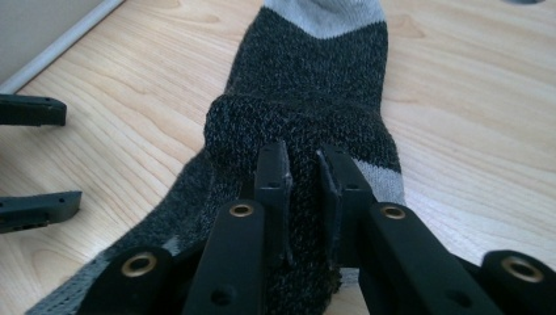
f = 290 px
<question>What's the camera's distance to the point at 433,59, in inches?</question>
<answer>8.3</answer>
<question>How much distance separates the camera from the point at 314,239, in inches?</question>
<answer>3.9</answer>
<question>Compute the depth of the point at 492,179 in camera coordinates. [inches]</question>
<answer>6.7</answer>
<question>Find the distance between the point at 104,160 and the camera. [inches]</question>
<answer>8.1</answer>
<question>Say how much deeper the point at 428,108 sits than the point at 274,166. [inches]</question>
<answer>4.1</answer>
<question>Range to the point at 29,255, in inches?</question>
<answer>7.1</answer>
